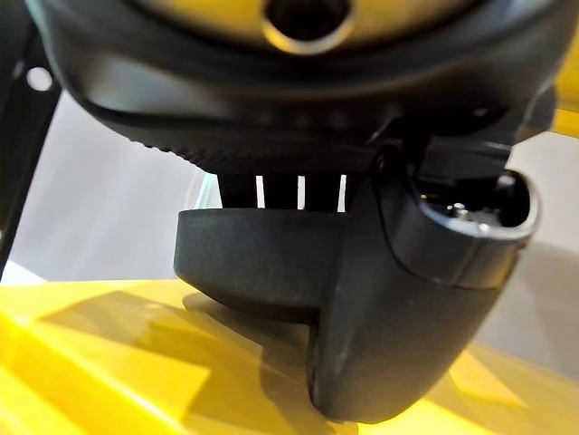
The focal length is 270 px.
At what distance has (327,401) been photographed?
0.256 feet

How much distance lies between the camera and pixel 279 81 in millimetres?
48

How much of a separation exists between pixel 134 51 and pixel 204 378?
0.290 ft

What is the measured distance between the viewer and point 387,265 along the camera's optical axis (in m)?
0.061

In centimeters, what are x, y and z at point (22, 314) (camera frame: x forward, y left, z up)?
(9.0, 9.3, -2.9)

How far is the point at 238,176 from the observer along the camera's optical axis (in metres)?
0.099

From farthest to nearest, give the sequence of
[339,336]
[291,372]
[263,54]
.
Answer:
[291,372] → [339,336] → [263,54]

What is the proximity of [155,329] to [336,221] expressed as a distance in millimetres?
80

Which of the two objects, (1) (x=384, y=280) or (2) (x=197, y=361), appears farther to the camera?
(2) (x=197, y=361)

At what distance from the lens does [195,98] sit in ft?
0.169

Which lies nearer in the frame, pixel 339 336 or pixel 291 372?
pixel 339 336

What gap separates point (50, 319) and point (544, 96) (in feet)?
0.500

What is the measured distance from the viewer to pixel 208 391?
8.5 centimetres

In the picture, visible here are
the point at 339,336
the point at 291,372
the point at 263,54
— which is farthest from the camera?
the point at 291,372

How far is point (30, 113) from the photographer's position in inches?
3.68

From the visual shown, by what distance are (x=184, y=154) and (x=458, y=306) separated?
7.5cm

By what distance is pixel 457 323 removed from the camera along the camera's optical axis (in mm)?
64

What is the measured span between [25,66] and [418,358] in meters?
0.148

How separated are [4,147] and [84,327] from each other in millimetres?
69

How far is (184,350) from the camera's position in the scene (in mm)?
97

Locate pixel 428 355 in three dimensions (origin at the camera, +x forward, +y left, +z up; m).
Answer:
(0.067, -0.031, -0.031)

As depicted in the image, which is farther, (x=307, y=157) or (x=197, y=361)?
(x=197, y=361)

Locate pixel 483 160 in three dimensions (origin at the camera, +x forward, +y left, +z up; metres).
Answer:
(0.057, -0.037, 0.014)
